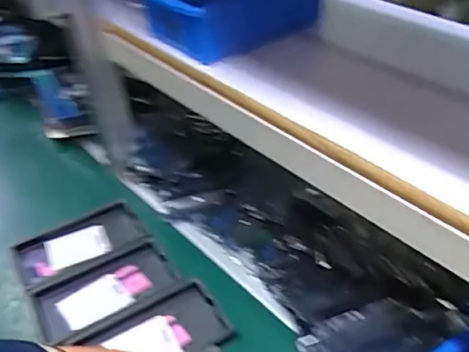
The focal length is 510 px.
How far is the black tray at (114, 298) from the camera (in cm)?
60.1
